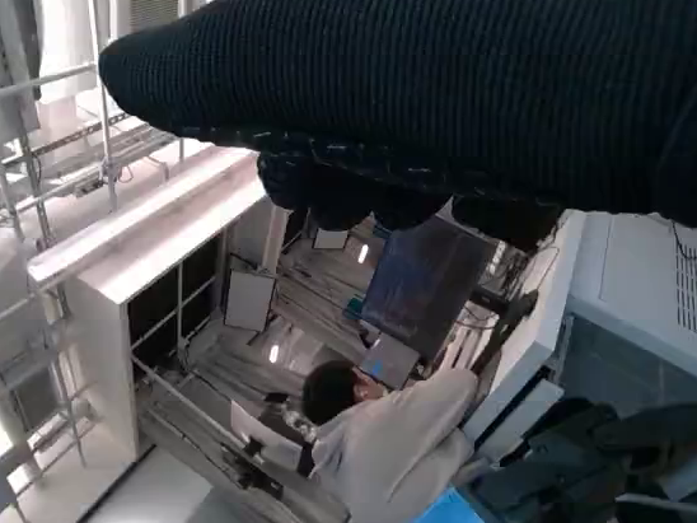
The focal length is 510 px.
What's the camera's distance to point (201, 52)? 7.7 cm
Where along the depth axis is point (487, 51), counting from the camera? 6.1 cm
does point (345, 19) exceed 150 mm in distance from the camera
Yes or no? No
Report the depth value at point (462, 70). 6.3 cm
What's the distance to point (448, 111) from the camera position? 6.5 cm
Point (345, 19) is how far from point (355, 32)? 0.2 cm
